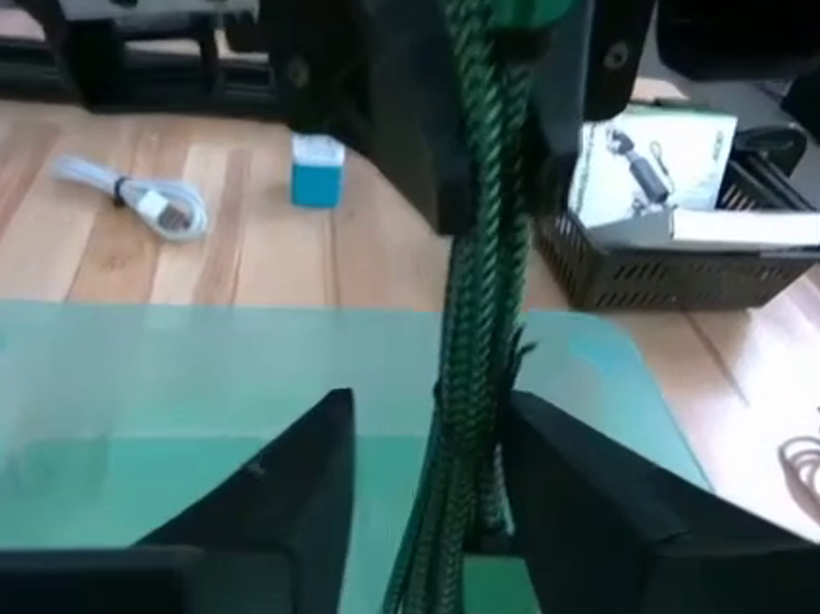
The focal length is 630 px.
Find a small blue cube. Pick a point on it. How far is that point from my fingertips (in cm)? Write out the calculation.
Where the fingertips would meet: at (440, 421), depth ≈ 10.9 cm
Small blue cube: at (316, 181), depth ≈ 39.7 cm
Ahead = object depth - fingertip depth = 39.7 - 10.9 = 28.8 cm
Right of the fingertips ≈ -5.0 cm
Down from the fingertips ≈ -10.2 cm
Total distance = √(ahead² + right² + down²) = √(28.8² + (-5.0)² + (-10.2)²) = 31.0 cm
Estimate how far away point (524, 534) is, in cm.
9.5
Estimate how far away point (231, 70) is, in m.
0.496
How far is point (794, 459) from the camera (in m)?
0.305
